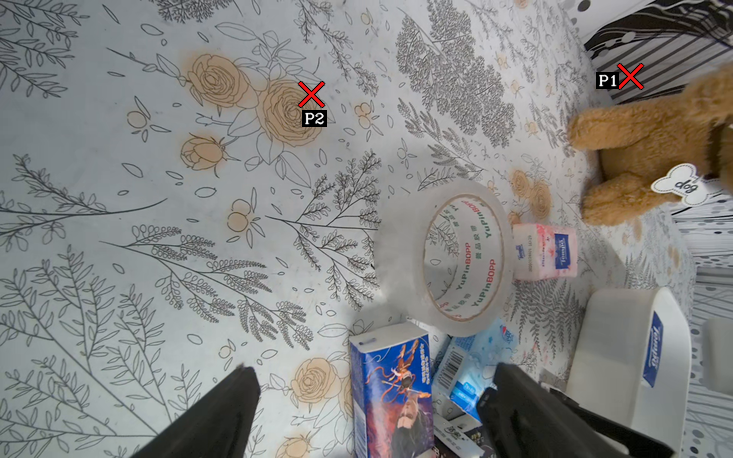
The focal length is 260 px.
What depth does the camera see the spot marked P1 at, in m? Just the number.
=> 0.374
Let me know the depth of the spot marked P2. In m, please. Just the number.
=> 0.169
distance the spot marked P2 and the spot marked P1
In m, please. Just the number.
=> 0.479
